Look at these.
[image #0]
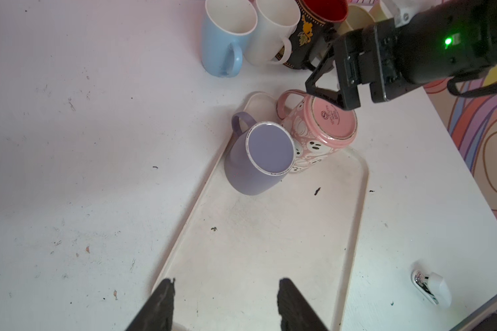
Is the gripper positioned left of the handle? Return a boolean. True
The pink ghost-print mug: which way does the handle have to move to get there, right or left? Right
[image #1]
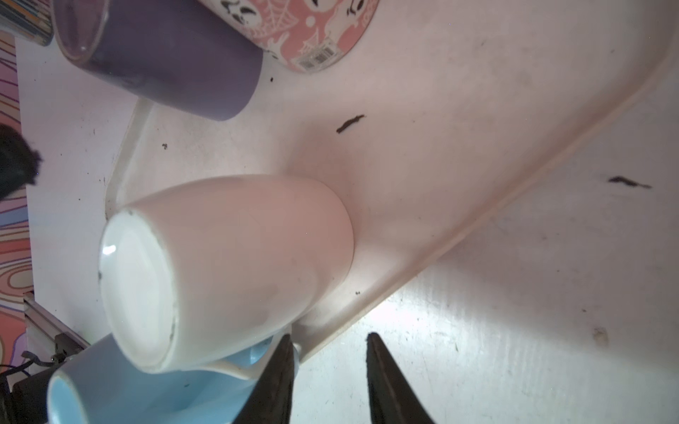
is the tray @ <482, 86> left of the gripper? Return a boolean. False
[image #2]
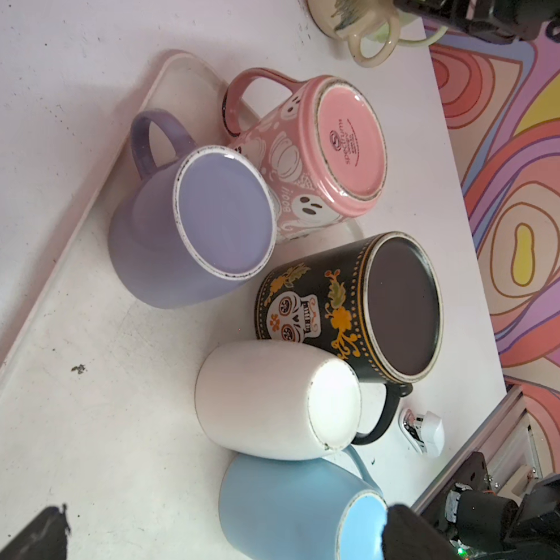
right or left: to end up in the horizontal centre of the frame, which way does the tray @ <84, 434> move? Right
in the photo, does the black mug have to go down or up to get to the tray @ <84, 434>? Down
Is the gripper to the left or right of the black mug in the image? Left
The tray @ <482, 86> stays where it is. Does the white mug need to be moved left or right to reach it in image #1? Right
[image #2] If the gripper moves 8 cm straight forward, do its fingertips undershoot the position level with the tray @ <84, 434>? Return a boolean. True
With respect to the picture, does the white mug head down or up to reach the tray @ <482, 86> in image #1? Up
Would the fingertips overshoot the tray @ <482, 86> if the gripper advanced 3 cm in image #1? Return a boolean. False
